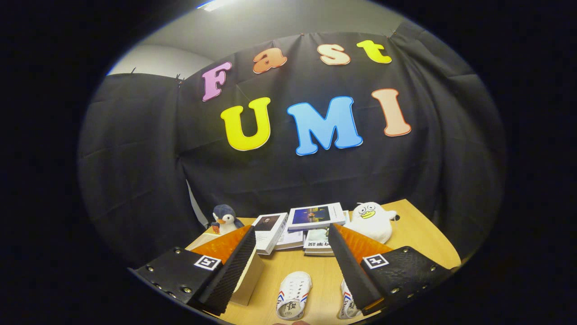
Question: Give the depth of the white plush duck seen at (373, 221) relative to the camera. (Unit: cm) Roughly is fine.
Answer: 42 centimetres

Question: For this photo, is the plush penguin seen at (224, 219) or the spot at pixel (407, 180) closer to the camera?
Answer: the plush penguin seen at (224, 219)

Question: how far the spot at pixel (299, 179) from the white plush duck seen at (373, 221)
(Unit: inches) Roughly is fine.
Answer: 20 inches

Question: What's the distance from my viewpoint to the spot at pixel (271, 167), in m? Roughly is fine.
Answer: 0.87 metres

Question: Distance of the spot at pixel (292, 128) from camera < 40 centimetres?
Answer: no

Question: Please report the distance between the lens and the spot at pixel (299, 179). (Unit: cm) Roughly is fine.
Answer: 85 centimetres

